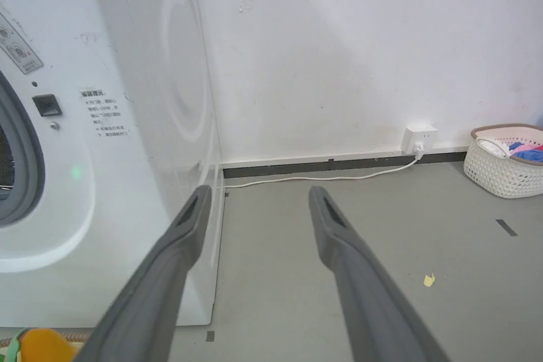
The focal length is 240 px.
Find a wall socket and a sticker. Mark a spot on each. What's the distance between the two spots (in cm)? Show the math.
Wall socket: pixel (421, 133), depth ≈ 82.9 cm
Sticker: pixel (14, 41), depth ≈ 21.5 cm
Gap across the image ≈ 79.9 cm
Depth gap = 82.9 − 21.5 = 61.4 cm
Distance = √(gap across the image² + depth gap²) = √(79.9² + 61.4²) = 100.8 cm
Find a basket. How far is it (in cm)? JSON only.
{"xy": [514, 177], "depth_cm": 68.8}
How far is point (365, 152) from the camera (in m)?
0.883
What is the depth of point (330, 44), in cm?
69.3
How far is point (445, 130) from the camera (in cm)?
85.8
